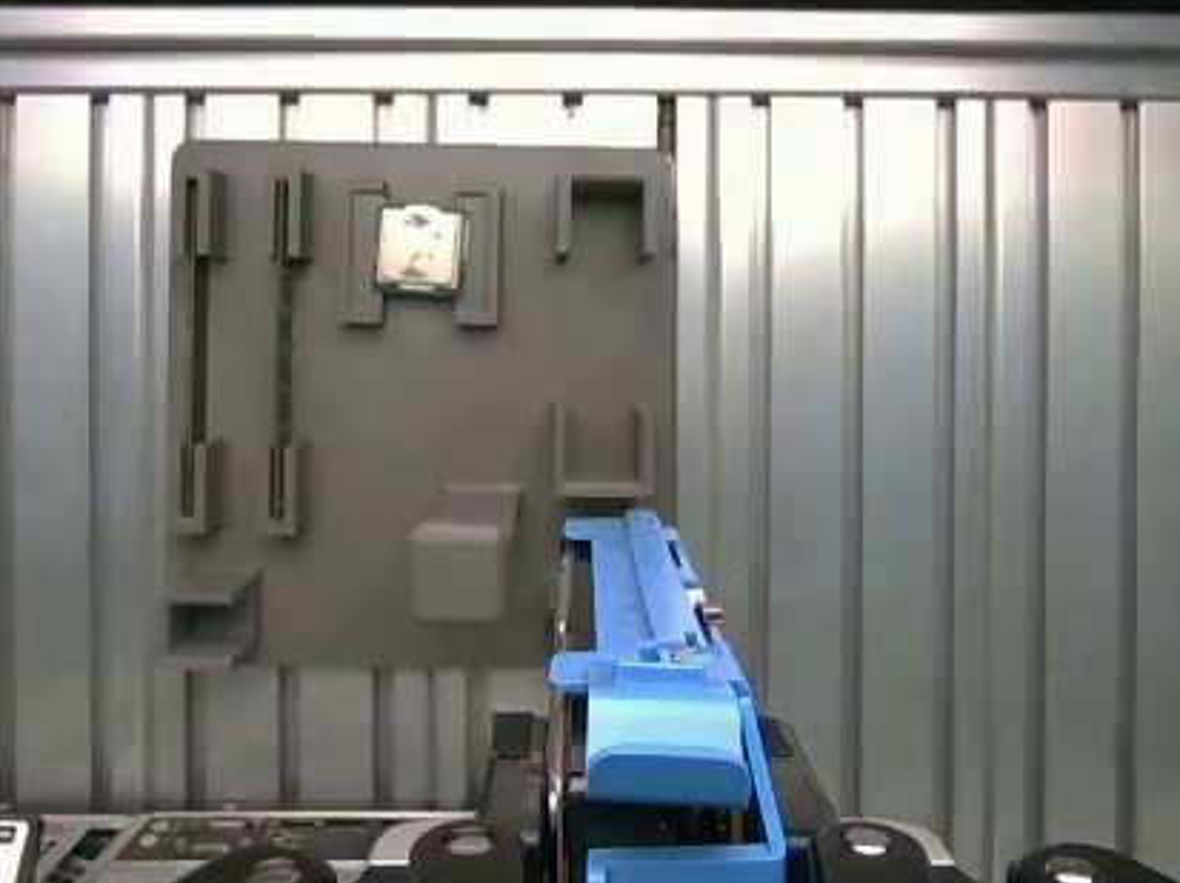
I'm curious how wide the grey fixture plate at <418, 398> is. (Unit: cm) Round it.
20 cm
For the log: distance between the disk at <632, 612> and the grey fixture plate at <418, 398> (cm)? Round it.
31 cm
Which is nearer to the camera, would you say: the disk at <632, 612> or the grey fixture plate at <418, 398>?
the disk
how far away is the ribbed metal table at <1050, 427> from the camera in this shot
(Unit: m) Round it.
0.48 m
